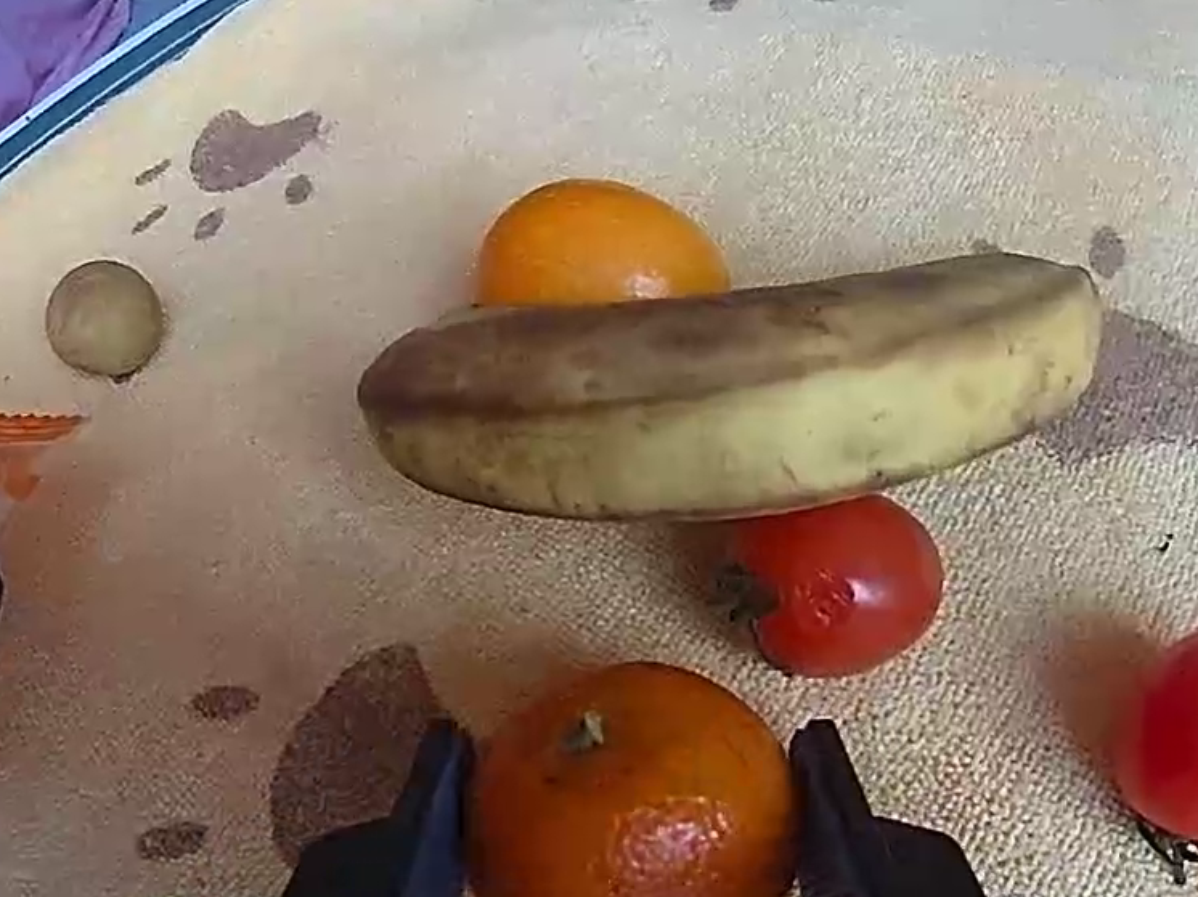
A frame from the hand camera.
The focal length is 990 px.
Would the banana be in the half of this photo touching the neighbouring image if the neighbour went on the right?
yes
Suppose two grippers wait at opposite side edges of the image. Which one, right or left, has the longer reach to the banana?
left
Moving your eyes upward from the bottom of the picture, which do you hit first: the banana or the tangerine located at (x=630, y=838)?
the tangerine
